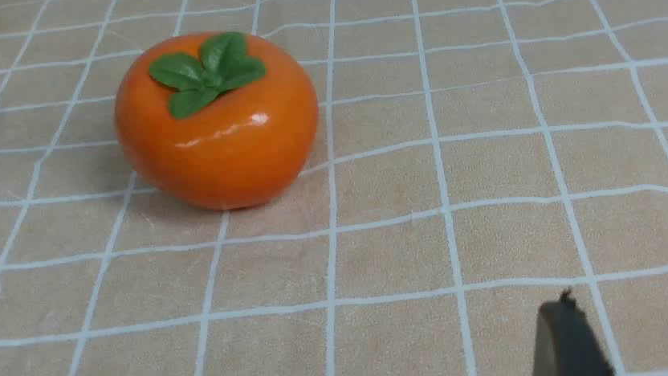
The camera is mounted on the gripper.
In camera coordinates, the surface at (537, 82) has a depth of 36 cm.
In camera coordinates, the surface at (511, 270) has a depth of 28 cm.
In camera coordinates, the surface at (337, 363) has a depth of 26 cm.
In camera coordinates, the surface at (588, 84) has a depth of 35 cm.
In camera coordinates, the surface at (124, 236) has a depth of 32 cm.
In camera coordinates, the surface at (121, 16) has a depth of 47 cm.
